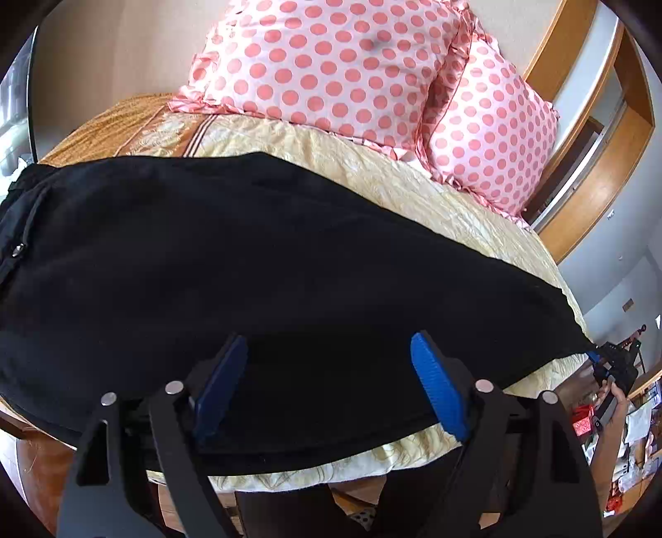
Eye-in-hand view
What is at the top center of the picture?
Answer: It is a pink pillow with a frilled edge.
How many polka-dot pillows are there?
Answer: There are two polka-dot pillows.
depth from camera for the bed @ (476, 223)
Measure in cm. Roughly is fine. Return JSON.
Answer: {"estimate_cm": 41}
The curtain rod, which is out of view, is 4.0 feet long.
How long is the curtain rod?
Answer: The curtain rod is 4.0 feet long.
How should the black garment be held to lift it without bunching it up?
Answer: By two edges, kept spread apart
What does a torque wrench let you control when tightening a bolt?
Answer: How much turning force is applied
